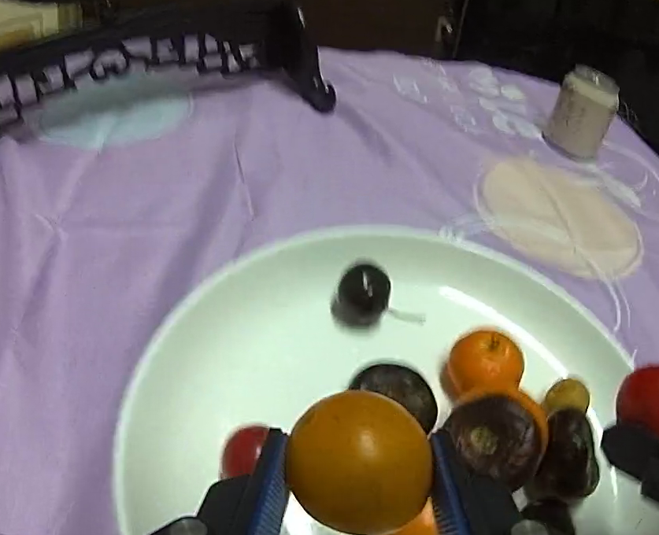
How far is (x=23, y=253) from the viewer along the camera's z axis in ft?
0.853

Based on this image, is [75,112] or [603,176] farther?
[603,176]

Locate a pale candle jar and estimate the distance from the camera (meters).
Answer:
(582,110), 0.429 meters

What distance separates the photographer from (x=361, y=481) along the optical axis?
0.306 feet

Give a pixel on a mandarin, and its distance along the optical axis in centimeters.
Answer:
[485, 359], 21.4 centimeters

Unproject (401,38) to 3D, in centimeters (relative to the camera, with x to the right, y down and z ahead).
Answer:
(16.2, -55.0, 105.5)

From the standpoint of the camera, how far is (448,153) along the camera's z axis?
16.37 inches

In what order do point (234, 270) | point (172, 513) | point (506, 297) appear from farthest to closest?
1. point (506, 297)
2. point (234, 270)
3. point (172, 513)

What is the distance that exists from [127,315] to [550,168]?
388mm

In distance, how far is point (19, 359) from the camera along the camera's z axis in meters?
0.211

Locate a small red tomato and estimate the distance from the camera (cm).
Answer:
(243, 450), 16.9 cm

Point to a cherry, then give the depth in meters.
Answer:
(361, 291), 0.237 meters

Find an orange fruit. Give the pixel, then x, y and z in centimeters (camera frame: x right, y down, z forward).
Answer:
(361, 472), at (0.6, 4.2, 9.4)

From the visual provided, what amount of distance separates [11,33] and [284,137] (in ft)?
3.009

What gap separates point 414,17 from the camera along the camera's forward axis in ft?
3.355

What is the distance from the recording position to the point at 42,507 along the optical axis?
164mm

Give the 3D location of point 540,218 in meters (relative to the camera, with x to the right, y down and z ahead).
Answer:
(0.169, -0.043, 0.364)

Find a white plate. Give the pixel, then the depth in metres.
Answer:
(200, 370), 0.205 metres

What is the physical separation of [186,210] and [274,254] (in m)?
0.108

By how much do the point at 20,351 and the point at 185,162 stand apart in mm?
197

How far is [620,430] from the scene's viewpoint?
126mm

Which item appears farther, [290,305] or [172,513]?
[290,305]

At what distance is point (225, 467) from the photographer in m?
0.169
